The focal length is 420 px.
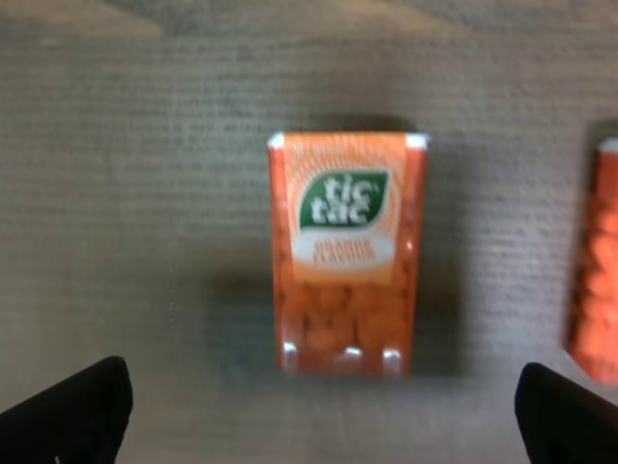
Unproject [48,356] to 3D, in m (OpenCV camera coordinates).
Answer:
(-0.083, 0.040, 0.133)

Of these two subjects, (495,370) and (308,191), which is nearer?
(308,191)

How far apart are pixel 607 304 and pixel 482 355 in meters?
0.035

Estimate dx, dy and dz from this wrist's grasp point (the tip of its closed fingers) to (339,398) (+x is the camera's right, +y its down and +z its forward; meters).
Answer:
(0.008, 0.016, 0.032)

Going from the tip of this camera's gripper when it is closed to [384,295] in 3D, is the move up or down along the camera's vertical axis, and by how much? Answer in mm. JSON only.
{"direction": "up", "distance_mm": 20}

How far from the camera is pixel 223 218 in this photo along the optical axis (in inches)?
4.70

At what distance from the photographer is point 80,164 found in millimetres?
119

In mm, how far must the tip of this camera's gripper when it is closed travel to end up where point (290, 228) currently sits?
38

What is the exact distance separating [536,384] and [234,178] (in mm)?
88

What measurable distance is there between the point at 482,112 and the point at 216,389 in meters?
0.112

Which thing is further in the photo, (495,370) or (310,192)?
(495,370)

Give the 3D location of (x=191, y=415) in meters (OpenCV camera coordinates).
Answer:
(-0.038, 0.059, 0.134)

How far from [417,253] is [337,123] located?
4.0cm

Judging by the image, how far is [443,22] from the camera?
10.4 centimetres

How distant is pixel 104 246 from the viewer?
0.124 metres

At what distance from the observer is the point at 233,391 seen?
0.430 feet

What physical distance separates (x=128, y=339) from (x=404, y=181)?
0.096 metres

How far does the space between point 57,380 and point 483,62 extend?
159 millimetres

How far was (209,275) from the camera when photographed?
0.405 feet

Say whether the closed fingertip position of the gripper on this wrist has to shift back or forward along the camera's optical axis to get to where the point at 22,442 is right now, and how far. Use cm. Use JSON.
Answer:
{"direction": "back", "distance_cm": 2.7}

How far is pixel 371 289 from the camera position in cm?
10.7

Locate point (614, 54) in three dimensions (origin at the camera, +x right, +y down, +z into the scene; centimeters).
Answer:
(7.7, -4.4, 10.3)

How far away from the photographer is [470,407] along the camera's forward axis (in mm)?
126

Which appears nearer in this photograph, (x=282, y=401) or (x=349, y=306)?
(x=349, y=306)

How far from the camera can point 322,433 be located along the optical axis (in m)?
0.132
